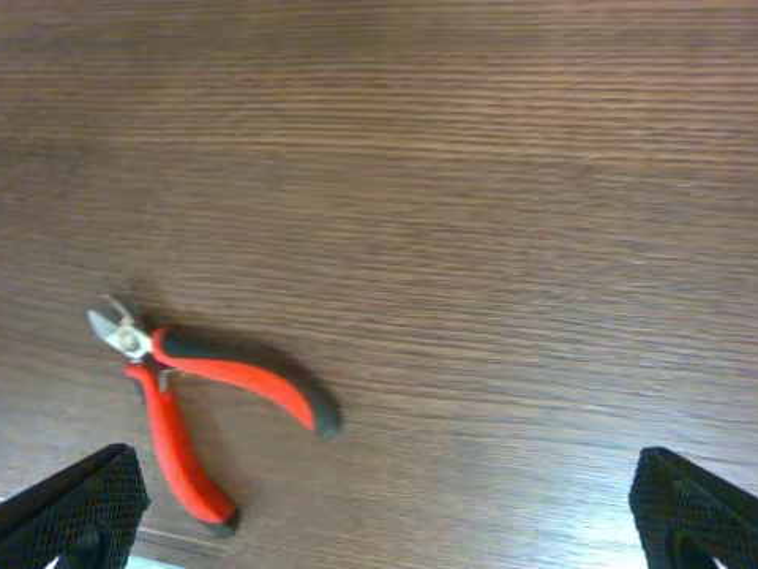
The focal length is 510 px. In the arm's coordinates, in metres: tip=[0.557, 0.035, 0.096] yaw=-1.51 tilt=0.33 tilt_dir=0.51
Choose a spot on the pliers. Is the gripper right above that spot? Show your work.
Pliers: pixel (160, 353)
Where the gripper would land: (423, 339)
Error right in the picture ≈ -0.103 m
Error up in the picture ≈ -0.007 m
Picture right, in the arm's axes = (cos(yaw), sin(yaw)) = (cos(-1.51), sin(-1.51)) = (0.061, -0.998)
Picture up, in the arm's axes = (-sin(yaw), cos(yaw)) = (0.998, 0.061)
Move = error right × picture right + error up × picture up = -0.103 × (0.061, -0.998) + (-0.007) × (0.998, 0.061) = (-0.013, 0.102) m
Target = tip + move = (0.557, 0.035) + (-0.013, 0.102) = (0.544, 0.137) m
Length of the move = √((-0.013)² + 0.102²) = 0.103 m
Lined up (within 0.02 m)? 0.103 ≥ 0.02, so no
